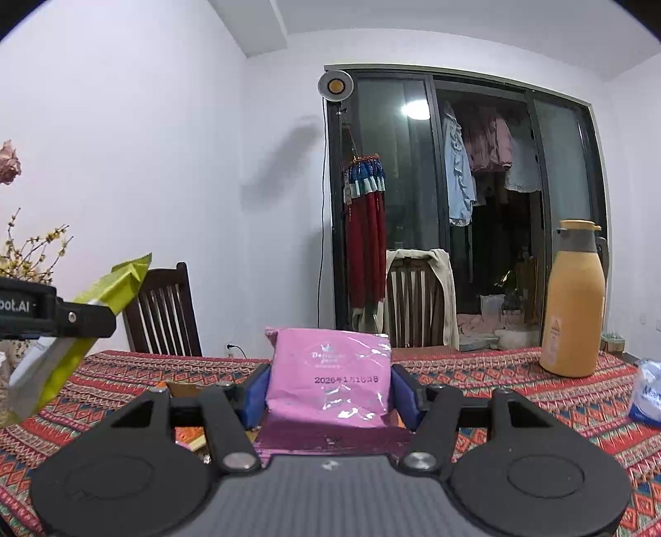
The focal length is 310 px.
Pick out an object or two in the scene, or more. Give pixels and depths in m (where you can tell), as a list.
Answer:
- patterned red tablecloth (517, 383)
- tan thermos jug (574, 302): 0.454 m
- green bar (122, 288): 0.167 m
- pink snack packet (330, 371): 0.134 m

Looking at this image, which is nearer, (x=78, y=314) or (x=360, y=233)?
(x=78, y=314)

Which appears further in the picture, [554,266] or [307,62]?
[307,62]

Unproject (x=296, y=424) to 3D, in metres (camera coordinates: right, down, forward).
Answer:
(-0.014, 0.050, 0.114)

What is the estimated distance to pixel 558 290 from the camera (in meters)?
0.489

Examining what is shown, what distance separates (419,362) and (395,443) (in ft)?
1.843

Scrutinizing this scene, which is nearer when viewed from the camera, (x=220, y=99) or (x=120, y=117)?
(x=120, y=117)

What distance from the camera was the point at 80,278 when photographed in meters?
0.656

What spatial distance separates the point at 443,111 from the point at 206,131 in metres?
1.982

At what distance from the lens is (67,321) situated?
0.096 meters

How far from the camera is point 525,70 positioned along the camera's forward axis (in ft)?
5.266

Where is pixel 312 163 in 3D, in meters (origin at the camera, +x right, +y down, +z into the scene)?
(-0.125, -0.870, 1.856)

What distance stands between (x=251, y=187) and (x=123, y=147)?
1.133 m

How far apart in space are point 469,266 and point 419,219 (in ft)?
5.147

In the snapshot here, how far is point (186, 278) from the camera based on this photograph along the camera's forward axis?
1.204 m

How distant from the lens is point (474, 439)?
34.9 cm

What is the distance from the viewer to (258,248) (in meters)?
1.928

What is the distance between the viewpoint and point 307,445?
0.377ft
